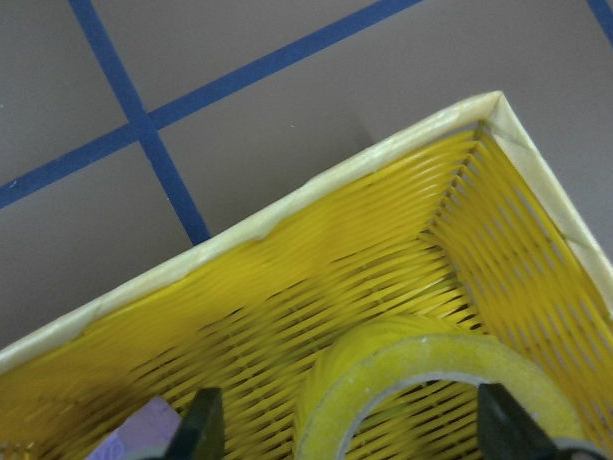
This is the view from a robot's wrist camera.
What's the 3D distance the spot at pixel x=263, y=60 to the spot at pixel x=195, y=403 in m? Format: JSON
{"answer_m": 0.17}
how far between the spot at pixel x=15, y=456 and the spot at pixel x=203, y=173
Give it in m. Format: JSON
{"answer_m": 0.15}
Give me the range from the camera to the spot at pixel x=263, y=60. Give it in m. Format: JSON
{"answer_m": 0.24}
Say which is nearer to the lens: the spot at pixel x=47, y=363 or the spot at pixel x=203, y=173. Format: JSON
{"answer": "spot at pixel x=47, y=363"}
camera to the spot at pixel x=28, y=256 distance pls
Give it in m. Format: JSON
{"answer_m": 0.23}
